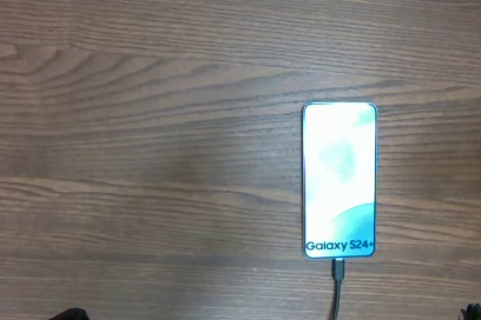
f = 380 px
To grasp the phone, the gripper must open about 74 millimetres.
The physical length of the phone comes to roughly 157 millimetres.
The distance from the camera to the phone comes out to 384 millimetres.
